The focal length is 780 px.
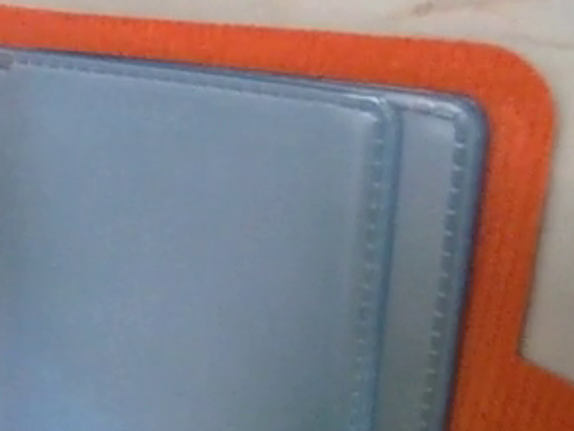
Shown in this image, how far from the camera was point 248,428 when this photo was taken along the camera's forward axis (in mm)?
90

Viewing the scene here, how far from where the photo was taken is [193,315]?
9.0 cm

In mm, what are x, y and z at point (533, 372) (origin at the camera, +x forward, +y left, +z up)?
(77, -25, -16)

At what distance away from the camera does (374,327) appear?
8.1cm

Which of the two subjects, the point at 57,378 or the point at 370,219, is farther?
the point at 57,378

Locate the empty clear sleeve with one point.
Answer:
(162, 311)

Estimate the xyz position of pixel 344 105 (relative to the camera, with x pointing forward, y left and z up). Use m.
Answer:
(0.079, -0.006, 0.011)

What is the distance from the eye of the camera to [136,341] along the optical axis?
3.70 inches

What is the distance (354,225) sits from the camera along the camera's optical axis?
80 mm

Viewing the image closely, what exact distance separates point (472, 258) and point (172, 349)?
0.037 m

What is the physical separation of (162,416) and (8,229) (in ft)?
0.102

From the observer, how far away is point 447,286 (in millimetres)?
78

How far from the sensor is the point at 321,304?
83 mm

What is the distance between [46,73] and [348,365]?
0.049 meters

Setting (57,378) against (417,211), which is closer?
(417,211)

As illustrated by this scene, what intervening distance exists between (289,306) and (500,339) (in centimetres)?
2.2

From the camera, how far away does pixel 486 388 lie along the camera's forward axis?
0.259ft
